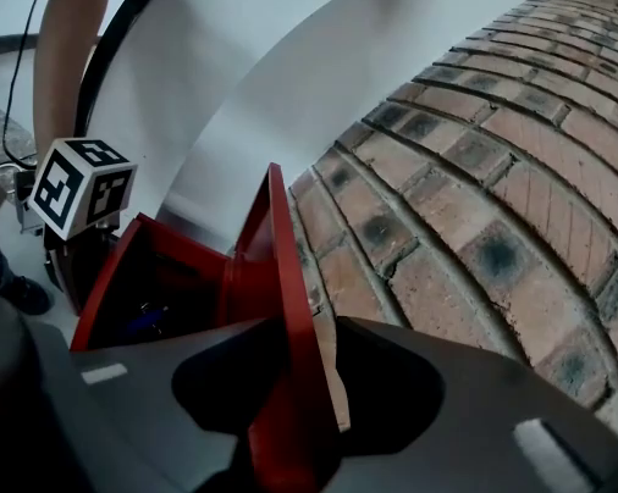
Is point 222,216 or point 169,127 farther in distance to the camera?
point 222,216

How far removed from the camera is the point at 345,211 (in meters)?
0.227

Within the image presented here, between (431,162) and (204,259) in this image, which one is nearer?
(431,162)

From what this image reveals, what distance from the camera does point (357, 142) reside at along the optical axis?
0.260m

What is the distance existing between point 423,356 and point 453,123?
0.244 m

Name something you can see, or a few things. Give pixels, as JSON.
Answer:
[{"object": "brick wall", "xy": [508, 201]}]

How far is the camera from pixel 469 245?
0.120 metres

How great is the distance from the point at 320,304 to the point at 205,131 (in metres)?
0.313

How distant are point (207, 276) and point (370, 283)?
1.049 ft

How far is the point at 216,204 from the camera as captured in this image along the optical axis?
33.9 cm

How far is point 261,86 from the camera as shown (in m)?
0.215

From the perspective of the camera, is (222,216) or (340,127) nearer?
(340,127)

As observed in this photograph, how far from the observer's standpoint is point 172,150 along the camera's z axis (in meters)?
0.263

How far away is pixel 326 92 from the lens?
0.236 metres

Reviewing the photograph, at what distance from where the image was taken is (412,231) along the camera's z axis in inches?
6.26

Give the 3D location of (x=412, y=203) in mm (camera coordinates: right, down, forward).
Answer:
(104, -42, 167)

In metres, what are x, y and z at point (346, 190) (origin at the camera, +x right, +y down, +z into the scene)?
(0.051, -0.075, 0.238)

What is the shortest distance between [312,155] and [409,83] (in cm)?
22.3
